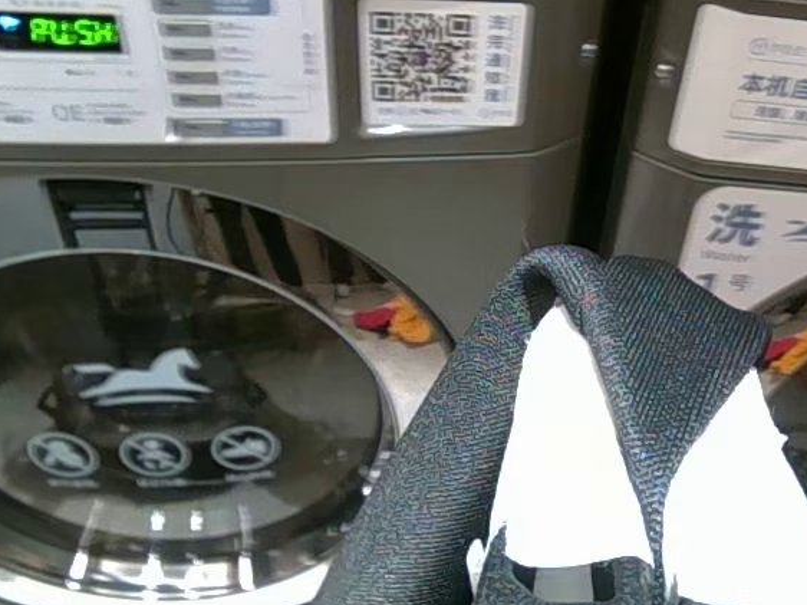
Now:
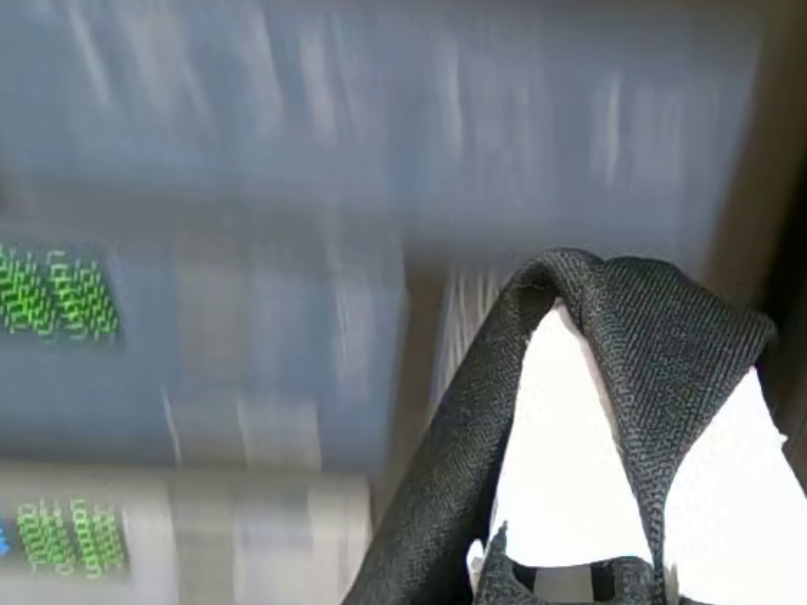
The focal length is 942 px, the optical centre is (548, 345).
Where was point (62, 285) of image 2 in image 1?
out of view
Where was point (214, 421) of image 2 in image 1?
out of view
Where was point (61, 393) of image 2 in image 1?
out of view
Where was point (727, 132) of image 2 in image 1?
out of view
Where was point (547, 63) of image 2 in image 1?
out of view
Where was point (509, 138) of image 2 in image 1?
out of view
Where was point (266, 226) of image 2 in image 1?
out of view
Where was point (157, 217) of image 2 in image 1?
out of view
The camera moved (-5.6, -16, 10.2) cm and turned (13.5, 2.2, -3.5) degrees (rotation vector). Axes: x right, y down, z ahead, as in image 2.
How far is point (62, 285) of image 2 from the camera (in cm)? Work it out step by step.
In image 1: out of view, so can't triangulate
Estimated depth ~ 37.0 cm
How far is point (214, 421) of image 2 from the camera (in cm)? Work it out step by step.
In image 1: out of view, so can't triangulate
Estimated depth ~ 41.9 cm
